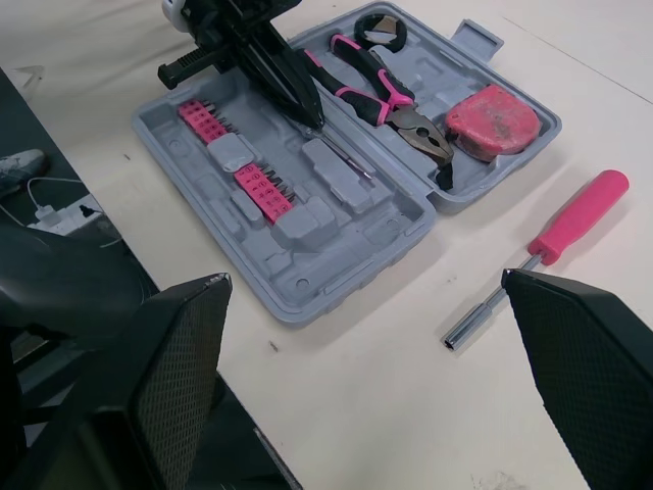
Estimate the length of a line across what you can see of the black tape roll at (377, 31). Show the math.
Actual size ≈ 4.6 cm
Endpoints: (354, 28), (407, 35)
Size in pixels = sqrt((407 - 354)^2 + (35 - 28)^2) = 53 px
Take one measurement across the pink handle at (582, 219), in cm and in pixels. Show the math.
Actual size ≈ 2.0 cm
Endpoints: (568, 205), (591, 228)
Size in pixels = sqrt((591 - 568)^2 + (228 - 205)^2) = 33 px
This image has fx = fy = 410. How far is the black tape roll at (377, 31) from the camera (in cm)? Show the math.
Distance = focal length * actual size / size in pixels = 410 * 4.6 / 53 = 35.6 cm
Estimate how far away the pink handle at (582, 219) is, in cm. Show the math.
Distance = focal length * actual size / size in pixels = 410 * 2.0 / 33 = 24.8 cm
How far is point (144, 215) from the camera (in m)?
0.267
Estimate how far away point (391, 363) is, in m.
0.222
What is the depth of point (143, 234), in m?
0.260
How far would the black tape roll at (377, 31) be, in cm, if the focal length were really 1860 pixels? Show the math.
Distance = focal length * actual size / size in pixels = 1860 * 4.6 / 53 = 161.4 cm
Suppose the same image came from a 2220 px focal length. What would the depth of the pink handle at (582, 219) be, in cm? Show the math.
Distance = focal length * actual size / size in pixels = 2220 * 2.0 / 33 = 134.5 cm
